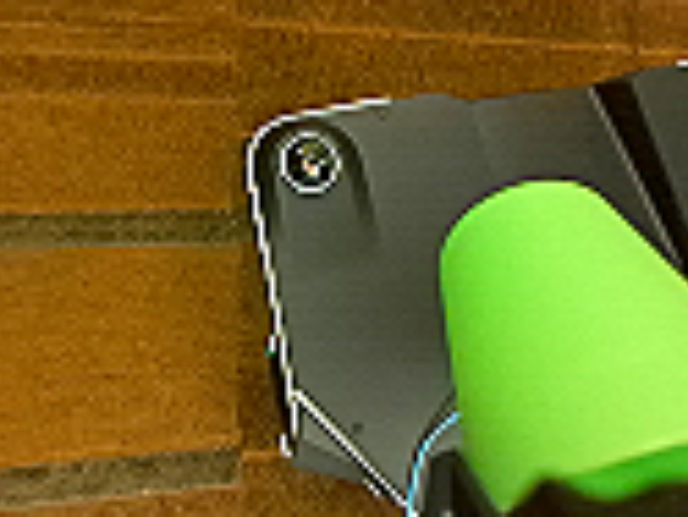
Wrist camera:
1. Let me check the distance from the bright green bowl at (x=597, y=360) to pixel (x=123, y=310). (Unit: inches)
27.5 in
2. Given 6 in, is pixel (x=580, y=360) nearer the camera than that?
Yep
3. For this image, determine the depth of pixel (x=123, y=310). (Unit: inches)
27.9 in
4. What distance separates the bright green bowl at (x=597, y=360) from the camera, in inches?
4.3 in
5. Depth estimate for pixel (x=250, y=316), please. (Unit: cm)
72.1 cm
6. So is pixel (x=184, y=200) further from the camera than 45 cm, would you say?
Yep
